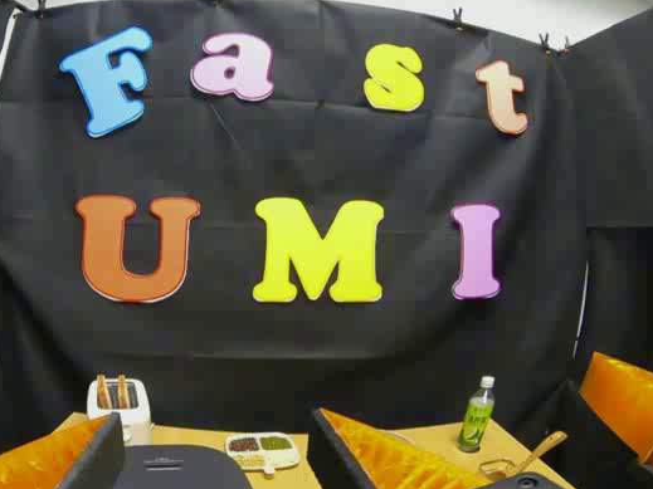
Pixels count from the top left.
Tell me which of the point at (209, 366) and the point at (435, 209) is more distant from the lens.
Answer: The point at (435, 209).
Based on this photo, what's the distance between the point at (256, 203) and the point at (209, 366)?
Answer: Around 47.8 centimeters.
How long would a straight line from the point at (535, 226) to the point at (428, 1) be?
Answer: Around 100.5 centimeters.
From the camera, how far is the point at (507, 179)?
Answer: Around 105.1 centimeters.
Which is further into the scene, the point at (108, 151) or the point at (428, 1)?
Answer: The point at (428, 1).
depth from camera for the point at (256, 203)
Answer: Around 97.8 centimeters.
